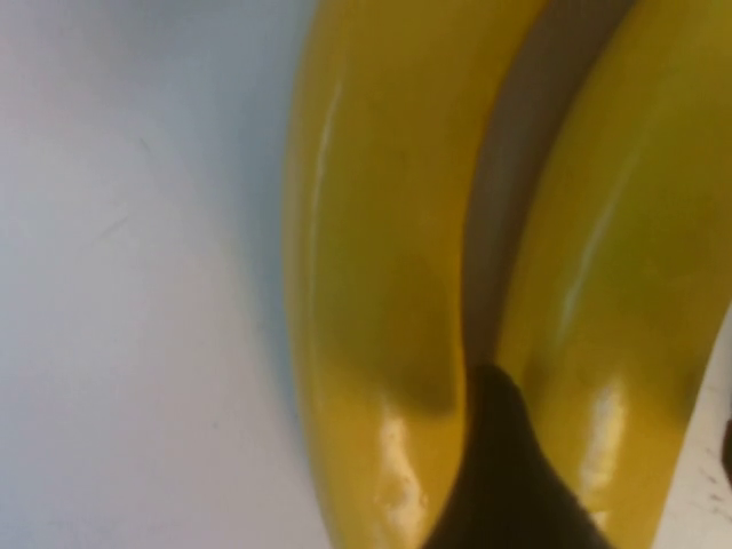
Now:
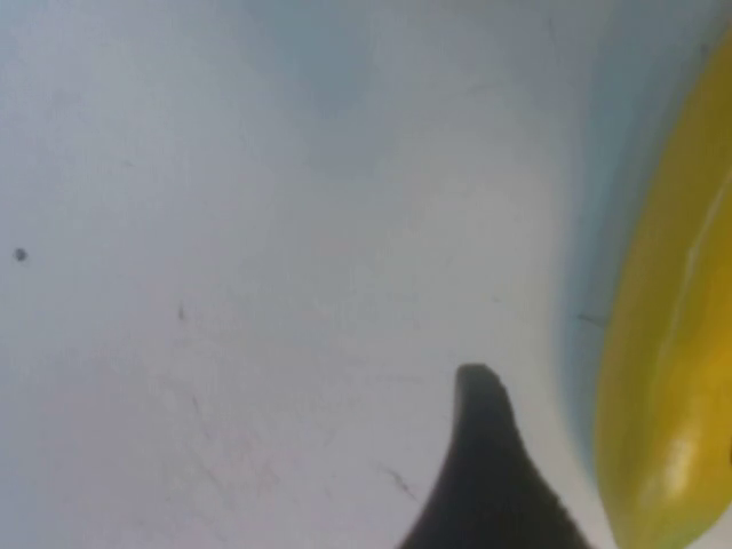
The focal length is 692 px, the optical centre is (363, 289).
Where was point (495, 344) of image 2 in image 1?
[230, 467]
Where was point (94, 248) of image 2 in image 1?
out of view
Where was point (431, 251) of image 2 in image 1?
[132, 397]
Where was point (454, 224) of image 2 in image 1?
[142, 365]
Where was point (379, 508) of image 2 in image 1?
out of view
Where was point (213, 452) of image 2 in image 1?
out of view
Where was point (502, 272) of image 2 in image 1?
[206, 396]
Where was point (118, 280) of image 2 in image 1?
out of view
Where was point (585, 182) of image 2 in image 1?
[243, 283]
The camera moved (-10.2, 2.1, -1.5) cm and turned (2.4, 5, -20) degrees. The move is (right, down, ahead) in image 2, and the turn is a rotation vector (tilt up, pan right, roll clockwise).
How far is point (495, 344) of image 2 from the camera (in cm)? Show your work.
Match in image 1: (230, 467)
Lens distortion: small
With the camera's turn undone = (230, 467) rotated by (-2.4, -5, 20) degrees = (105, 433)
Shift in x = 105 - 495 = -390 px
Pixels from centre = 105 - 363 = -258 px
Depth = (focal length * move right - pixels from centre * move ahead) / shift = (692 * (-10.2) - (-258) * (-1.5)) / (-390) = (-7058.4 - 387) / (-390) = -7445.4 / (-390) = 19.1 cm
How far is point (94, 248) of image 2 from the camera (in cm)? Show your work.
Match in image 1: out of view, so can't triangulate
Depth by eye: about 20.2 cm
